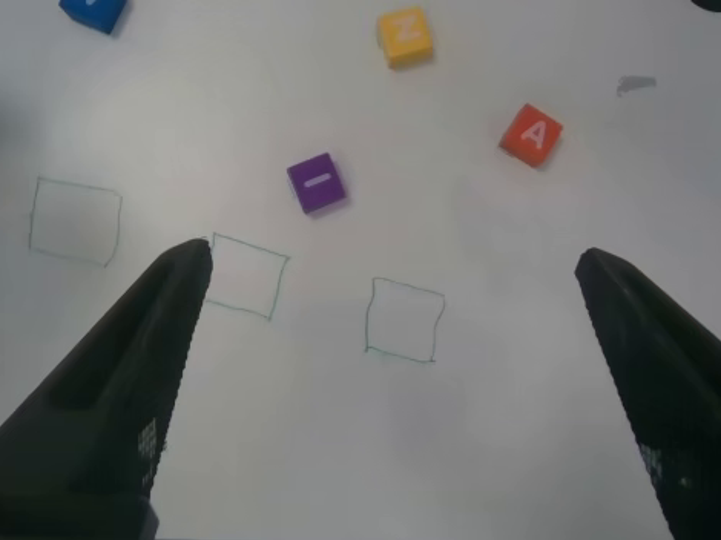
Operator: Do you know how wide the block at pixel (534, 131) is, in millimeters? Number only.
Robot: 30
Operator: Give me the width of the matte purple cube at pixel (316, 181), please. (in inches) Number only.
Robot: 1
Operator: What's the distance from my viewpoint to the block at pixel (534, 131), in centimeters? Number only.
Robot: 33
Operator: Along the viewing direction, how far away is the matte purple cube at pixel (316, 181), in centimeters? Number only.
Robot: 32
